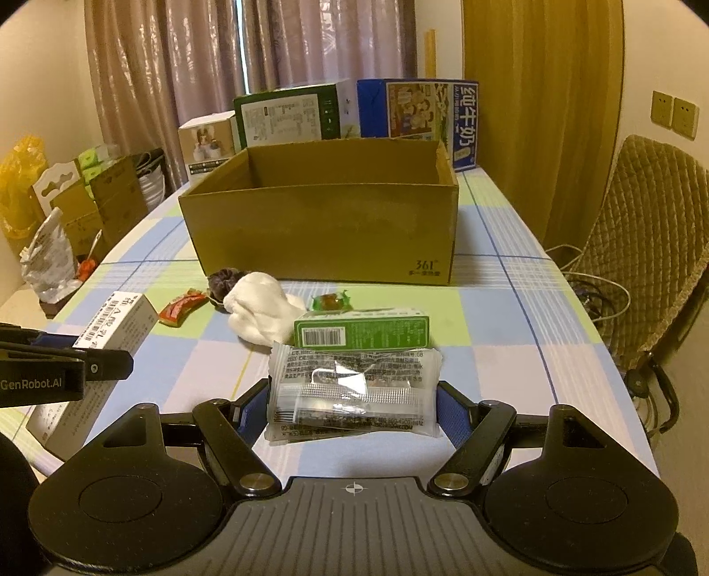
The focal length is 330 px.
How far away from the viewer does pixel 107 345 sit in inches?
6.54

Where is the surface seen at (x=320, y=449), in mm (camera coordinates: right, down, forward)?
(-24, 116, 246)

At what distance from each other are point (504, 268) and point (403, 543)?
450mm

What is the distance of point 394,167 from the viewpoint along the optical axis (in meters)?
0.527

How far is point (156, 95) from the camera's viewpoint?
131.9cm

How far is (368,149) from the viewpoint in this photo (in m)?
0.517

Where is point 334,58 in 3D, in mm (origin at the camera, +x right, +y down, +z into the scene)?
(-61, -931, 1005)

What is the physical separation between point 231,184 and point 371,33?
95.3 cm

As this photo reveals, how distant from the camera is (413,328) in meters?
0.276

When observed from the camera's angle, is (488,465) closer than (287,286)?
Yes

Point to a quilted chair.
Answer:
(651, 247)

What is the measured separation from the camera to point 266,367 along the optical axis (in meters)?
0.316

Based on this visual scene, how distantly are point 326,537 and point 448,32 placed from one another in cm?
93.3

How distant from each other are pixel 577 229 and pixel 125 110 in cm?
232.1

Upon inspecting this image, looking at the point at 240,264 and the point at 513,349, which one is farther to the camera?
the point at 240,264

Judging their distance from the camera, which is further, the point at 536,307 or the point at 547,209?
the point at 547,209

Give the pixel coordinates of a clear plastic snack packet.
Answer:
(355, 390)

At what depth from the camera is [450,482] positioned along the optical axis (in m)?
0.056

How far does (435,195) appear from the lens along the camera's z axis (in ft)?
1.070
